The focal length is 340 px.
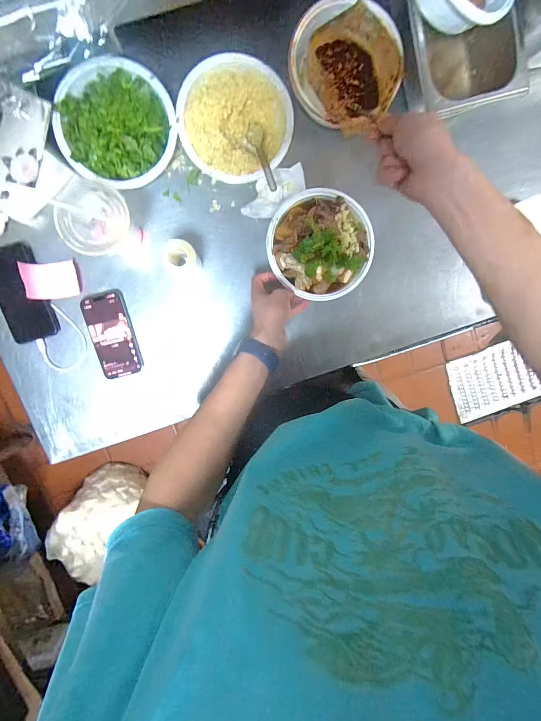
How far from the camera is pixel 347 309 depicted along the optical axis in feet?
2.091

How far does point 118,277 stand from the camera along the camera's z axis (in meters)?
0.577

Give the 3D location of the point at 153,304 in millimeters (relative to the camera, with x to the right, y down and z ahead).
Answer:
(-205, -98, 592)

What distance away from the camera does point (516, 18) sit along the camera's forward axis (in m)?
0.473

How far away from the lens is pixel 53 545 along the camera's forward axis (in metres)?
1.185

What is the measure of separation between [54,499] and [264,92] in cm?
147.3

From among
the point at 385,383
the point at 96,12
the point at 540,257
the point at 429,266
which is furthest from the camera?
the point at 385,383

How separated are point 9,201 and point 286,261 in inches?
17.07

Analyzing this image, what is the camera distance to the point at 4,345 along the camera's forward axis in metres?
0.584

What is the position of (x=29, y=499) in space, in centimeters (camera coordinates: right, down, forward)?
(-88.3, 50.9, 124.4)

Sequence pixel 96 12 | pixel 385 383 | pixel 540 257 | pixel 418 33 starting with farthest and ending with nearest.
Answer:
pixel 385 383 > pixel 418 33 > pixel 96 12 > pixel 540 257

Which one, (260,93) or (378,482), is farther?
(260,93)

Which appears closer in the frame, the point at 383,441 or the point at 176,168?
the point at 383,441

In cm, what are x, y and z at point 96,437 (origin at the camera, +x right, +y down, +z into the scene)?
(-32.1, 14.3, 62.6)

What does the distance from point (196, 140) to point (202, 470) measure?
1.562 feet

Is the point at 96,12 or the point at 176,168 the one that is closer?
the point at 96,12

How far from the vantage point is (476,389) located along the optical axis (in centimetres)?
154.6

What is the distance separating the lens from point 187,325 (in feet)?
2.021

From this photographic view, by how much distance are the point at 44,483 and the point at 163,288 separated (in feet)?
3.709

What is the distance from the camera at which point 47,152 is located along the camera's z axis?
49.6 cm

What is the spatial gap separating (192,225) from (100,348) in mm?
265

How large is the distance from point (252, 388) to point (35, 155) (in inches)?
17.97

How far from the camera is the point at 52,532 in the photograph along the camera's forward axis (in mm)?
1217
